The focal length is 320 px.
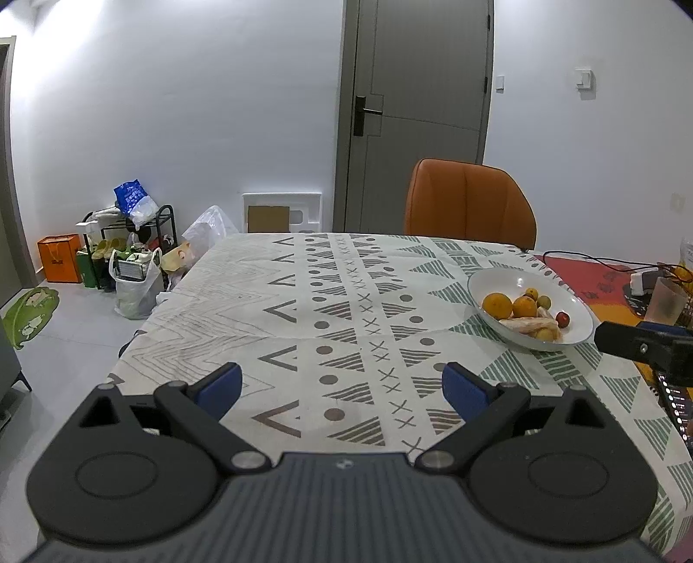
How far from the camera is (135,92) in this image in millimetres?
1399

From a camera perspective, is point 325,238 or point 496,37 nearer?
point 325,238

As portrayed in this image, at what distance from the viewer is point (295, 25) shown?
133.9 centimetres

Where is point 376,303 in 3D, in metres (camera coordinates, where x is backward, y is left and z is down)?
(-0.454, -0.045, 0.020)

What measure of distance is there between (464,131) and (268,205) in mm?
1271

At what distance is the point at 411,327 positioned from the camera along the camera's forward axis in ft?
1.368

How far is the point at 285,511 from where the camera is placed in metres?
0.045

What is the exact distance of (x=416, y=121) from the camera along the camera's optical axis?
1665mm

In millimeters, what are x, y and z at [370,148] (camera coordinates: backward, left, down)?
(-1732, -150, -814)

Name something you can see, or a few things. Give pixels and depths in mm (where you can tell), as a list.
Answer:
- plastic cup (669, 301)
- rack (130, 243): 1677 mm
- orange chair (468, 202): 965 mm

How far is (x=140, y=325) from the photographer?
1.531 m

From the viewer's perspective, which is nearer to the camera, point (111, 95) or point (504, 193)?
point (504, 193)

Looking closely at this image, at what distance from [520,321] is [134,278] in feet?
5.972

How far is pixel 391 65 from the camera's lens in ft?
4.893

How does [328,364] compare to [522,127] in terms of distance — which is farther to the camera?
[522,127]

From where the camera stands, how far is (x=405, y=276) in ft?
1.749

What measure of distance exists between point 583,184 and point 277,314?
126.4 centimetres

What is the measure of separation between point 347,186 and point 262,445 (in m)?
1.753
